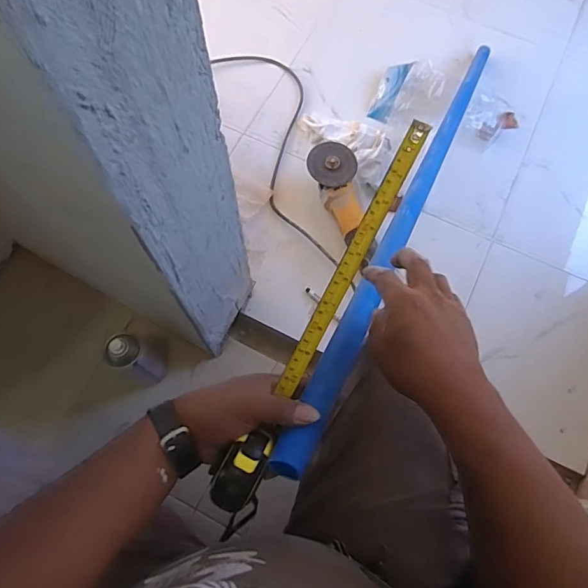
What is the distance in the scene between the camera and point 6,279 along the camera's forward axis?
99.1cm

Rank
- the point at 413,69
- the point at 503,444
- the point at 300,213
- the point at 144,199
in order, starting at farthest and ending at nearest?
the point at 413,69 > the point at 300,213 > the point at 144,199 > the point at 503,444

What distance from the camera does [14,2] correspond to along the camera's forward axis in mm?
244

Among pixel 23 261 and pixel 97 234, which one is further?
pixel 97 234

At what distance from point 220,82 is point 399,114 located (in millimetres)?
418

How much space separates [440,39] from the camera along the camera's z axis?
117.4cm

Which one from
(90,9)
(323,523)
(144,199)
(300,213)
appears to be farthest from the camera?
(300,213)

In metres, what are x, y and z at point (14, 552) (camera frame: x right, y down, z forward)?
(-0.198, 0.184, 0.337)

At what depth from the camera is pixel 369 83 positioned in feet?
3.633

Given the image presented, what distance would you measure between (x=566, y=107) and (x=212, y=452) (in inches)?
46.83

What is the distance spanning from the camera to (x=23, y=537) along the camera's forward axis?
34.3 cm

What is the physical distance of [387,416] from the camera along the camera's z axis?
1.516 feet

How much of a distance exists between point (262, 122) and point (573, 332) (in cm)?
80.6

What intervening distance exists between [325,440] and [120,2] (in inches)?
17.41

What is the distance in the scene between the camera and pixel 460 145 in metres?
1.064

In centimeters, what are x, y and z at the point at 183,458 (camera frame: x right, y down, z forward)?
(-9.6, 14.4, 40.9)

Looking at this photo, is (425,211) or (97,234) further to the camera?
(97,234)

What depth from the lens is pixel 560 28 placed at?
3.946ft

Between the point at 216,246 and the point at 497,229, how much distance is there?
25.58 inches

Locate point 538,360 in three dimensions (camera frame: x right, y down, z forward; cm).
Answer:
(48.9, 13.3, 90.4)

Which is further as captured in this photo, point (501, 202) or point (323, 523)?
point (501, 202)

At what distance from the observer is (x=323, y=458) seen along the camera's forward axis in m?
0.519

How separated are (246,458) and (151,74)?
0.316 meters
